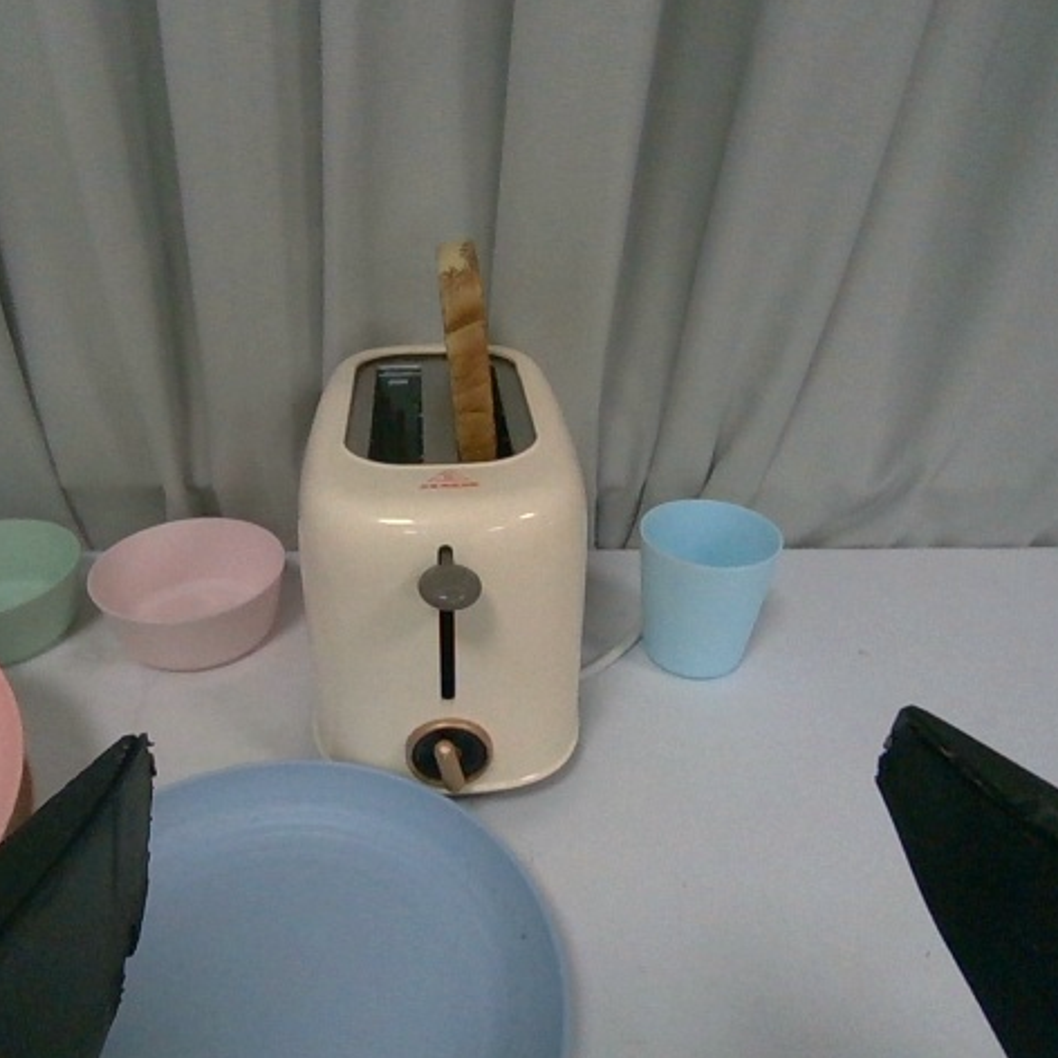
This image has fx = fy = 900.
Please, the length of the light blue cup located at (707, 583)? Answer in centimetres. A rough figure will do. 10
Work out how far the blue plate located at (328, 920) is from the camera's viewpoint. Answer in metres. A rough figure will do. 0.37
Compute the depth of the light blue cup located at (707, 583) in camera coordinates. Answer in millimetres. 469
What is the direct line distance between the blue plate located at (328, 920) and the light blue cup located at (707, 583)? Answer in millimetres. 253
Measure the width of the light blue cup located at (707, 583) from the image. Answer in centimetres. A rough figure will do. 7
